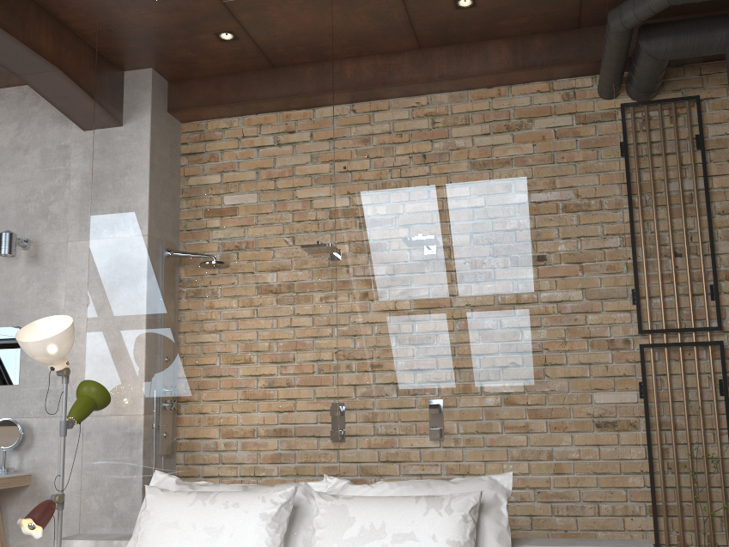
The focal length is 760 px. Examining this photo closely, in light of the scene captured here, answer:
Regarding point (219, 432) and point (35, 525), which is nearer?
point (35, 525)

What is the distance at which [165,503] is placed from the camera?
3.30 m

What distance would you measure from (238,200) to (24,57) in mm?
1472

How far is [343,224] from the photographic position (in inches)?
154

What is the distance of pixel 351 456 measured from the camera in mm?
3684

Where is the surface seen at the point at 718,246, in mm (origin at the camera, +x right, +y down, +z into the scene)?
(2079, -156, 4450)

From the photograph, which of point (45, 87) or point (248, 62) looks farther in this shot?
point (45, 87)

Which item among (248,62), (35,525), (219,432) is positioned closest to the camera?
(35,525)

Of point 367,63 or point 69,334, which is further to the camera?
point 367,63

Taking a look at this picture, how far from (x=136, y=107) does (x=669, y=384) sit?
3394mm

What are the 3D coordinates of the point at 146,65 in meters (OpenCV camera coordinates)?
(-1.23, -1.17, 4.35)

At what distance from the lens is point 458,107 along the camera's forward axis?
3866 millimetres

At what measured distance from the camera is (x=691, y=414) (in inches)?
167

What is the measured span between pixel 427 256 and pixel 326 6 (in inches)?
58.8

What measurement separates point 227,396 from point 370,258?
3.34 ft

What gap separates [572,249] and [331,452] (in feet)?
4.98

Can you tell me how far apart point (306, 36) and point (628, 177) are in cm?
207

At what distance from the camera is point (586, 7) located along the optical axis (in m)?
3.80

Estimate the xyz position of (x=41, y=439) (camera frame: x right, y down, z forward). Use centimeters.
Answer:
(-203, 104, 480)

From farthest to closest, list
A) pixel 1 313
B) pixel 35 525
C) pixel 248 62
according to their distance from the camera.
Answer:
pixel 1 313, pixel 248 62, pixel 35 525

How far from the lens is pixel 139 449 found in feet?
13.0

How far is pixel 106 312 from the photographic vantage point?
4138mm

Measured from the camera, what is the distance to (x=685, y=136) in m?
4.52
